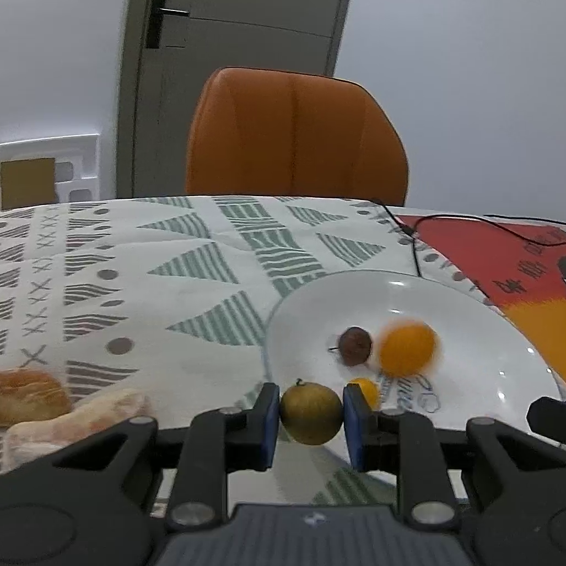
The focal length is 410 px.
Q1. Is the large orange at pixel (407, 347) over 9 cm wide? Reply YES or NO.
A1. NO

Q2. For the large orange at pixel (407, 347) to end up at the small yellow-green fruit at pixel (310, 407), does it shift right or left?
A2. left

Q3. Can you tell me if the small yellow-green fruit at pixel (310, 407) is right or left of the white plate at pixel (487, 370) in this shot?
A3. left

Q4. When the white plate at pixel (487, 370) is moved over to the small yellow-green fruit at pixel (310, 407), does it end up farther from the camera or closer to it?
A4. closer

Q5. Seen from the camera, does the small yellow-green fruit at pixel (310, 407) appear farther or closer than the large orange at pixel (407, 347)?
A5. closer

